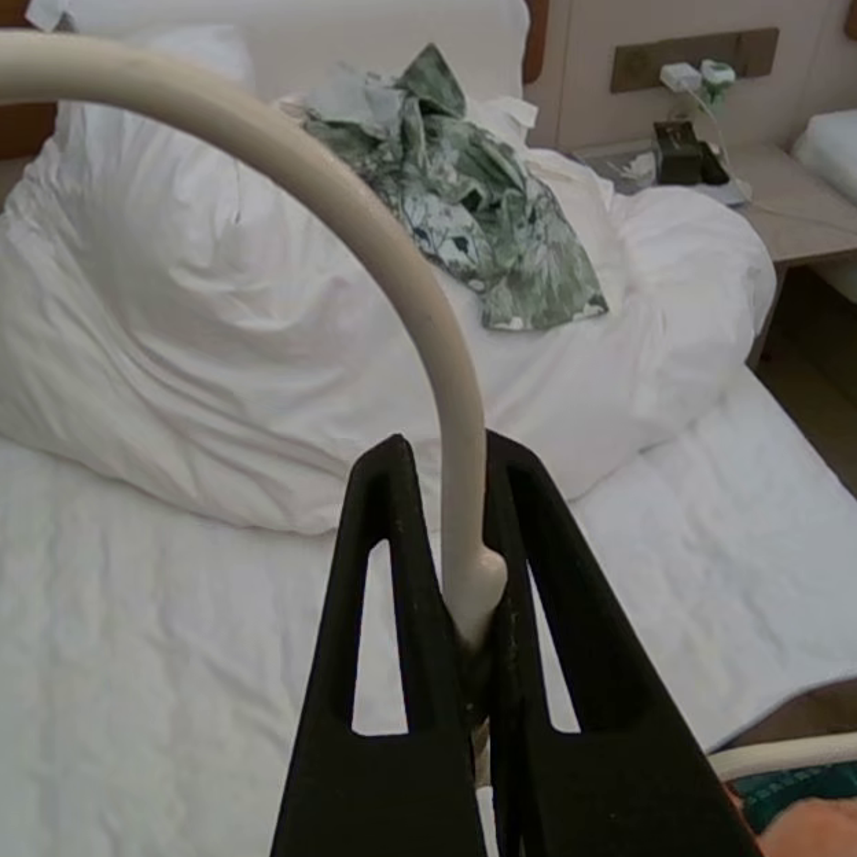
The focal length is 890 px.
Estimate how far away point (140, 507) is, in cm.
112.8
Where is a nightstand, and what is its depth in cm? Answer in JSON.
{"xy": [804, 213], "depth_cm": 174.6}
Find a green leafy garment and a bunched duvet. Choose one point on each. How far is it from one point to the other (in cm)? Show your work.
Green leafy garment: at (470, 191), depth ≈ 96.5 cm
Bunched duvet: at (202, 344), depth ≈ 100.5 cm
Gap in the image plane ≈ 33.8 cm
Depth gap = 100.5 − 96.5 = 4.0 cm
Straight-line distance = √(gap in the image plane² + depth gap²) = √(33.8² + 4.0²) = 34.0 cm
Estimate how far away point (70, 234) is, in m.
1.091
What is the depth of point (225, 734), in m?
0.893
